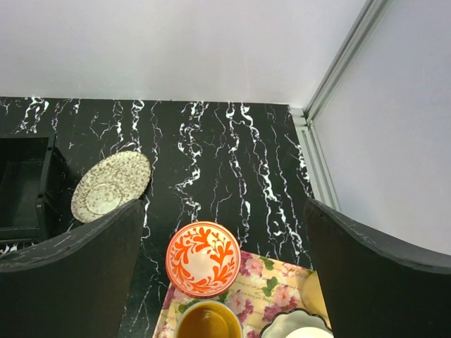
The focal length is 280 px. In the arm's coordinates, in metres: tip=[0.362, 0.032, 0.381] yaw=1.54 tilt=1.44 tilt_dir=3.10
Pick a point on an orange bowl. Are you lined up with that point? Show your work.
Orange bowl: at (203, 258)
Where the gripper would land if lowered vertically: (204, 295)
Gap right in the picture ≈ -0.004 m
Gap up in the picture ≈ 0.066 m
Picture right, in the arm's axes = (cos(yaw), sin(yaw)) = (cos(1.54), sin(1.54)) = (0.031, 1.000)
Picture up, in the arm's axes = (-sin(yaw), cos(yaw)) = (-1.000, 0.031)
Move = gap right × picture right + gap up × picture up = -0.004 × (0.031, 1.000) + 0.066 × (-1.000, 0.031) = (-0.066, -0.002) m
New position = tip + move = (0.362, 0.032) + (-0.066, -0.002) = (0.296, 0.030) m
Distance to move = √((-0.066)² + (-0.002)²) = 0.066 m
Lined up (within 0.02 m)? 0.066 ≥ 0.02, so no
